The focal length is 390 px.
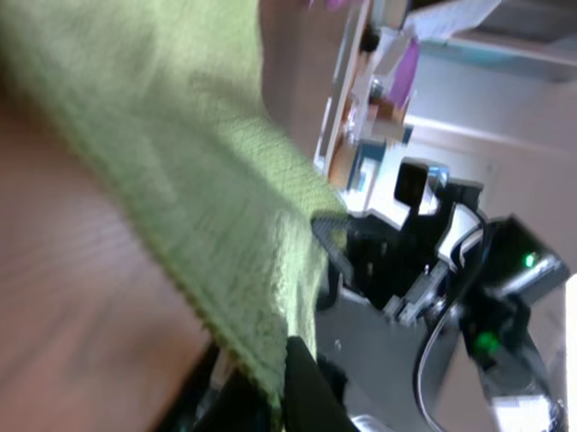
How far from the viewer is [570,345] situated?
2.796 meters

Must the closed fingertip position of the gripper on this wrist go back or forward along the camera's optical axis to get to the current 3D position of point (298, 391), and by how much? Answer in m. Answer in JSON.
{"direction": "back", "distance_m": 0.030}

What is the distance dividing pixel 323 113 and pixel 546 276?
2.317 feet

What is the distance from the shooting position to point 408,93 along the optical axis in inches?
72.46

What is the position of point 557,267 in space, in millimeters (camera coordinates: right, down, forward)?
(219, 42, 324)

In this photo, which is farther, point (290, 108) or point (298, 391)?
point (290, 108)

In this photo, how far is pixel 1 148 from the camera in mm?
135

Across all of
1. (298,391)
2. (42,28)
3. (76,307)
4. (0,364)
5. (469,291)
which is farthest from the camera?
(469,291)

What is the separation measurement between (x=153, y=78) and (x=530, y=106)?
323.4 centimetres

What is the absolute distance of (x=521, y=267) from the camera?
32.4 centimetres

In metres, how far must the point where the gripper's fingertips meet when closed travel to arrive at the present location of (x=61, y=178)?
0.131

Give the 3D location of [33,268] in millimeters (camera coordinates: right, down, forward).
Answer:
(-112, 23, 166)

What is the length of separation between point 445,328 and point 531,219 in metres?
3.192

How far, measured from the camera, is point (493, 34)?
90.90 inches

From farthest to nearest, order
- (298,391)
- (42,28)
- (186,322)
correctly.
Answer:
(186,322) > (42,28) > (298,391)

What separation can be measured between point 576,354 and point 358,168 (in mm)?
2504

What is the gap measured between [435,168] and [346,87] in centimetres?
93.3

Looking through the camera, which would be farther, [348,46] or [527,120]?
[527,120]

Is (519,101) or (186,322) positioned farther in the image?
(519,101)

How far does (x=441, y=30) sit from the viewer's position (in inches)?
70.36

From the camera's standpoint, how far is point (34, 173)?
0.153 meters

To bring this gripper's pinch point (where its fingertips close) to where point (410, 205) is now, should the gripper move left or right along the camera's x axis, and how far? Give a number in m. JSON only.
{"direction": "right", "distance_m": 0.110}

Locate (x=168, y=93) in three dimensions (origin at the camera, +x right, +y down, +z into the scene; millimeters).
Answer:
(-66, -67, 211)

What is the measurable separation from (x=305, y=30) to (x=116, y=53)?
423 millimetres

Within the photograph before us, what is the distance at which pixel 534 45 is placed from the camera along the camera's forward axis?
2294 millimetres

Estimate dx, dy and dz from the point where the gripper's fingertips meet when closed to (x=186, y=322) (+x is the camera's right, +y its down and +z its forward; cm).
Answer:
(-9.7, 7.3, 29.3)

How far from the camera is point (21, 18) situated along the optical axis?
0.412ft
